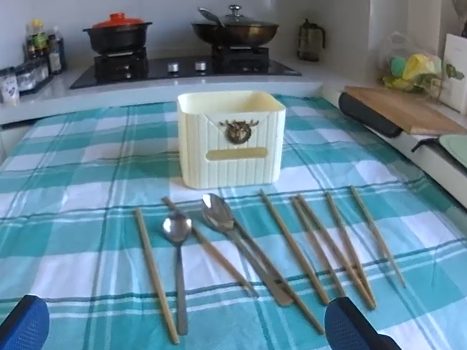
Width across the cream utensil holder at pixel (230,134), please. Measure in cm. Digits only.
16.0
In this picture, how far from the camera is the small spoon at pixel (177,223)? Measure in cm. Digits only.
42.2
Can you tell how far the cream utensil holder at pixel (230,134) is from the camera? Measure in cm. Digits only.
47.2
